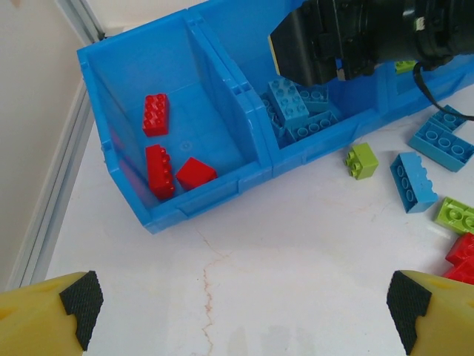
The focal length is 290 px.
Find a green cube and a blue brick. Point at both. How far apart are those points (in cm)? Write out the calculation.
Green cube: at (363, 163), depth ≈ 33.2 cm
Blue brick: at (418, 196), depth ≈ 30.6 cm
Offset in the image plane ≈ 6.0 cm
Depth offset = 33.2 − 30.6 = 2.6 cm
Distance = √(offset in the image plane² + depth offset²) = √(6.0² + 2.6²) = 6.5 cm
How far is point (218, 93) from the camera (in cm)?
36.2
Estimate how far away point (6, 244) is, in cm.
37.9
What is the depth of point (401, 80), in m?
0.420
